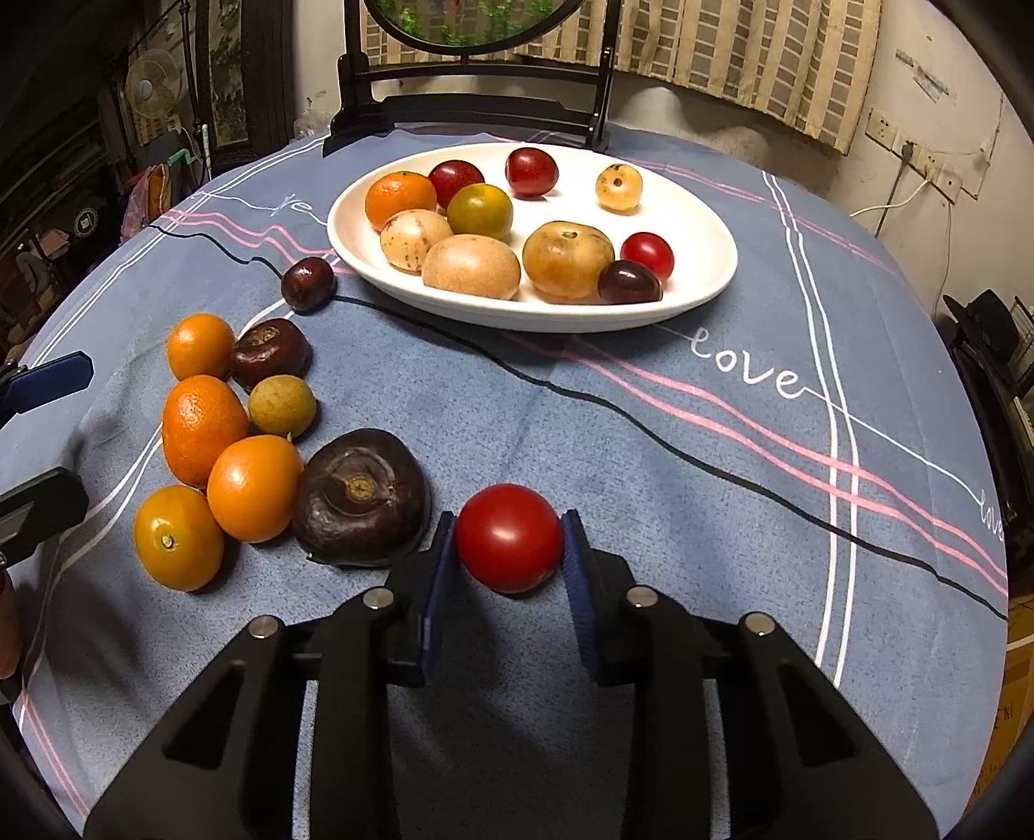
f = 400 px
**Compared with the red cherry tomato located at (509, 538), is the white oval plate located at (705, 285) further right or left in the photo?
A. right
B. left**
A. right

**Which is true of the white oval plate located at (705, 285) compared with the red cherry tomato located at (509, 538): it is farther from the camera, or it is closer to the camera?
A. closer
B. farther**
B. farther

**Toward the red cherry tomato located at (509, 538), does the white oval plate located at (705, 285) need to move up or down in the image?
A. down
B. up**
A. down

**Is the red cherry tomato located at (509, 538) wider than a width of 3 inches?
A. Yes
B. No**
B. No

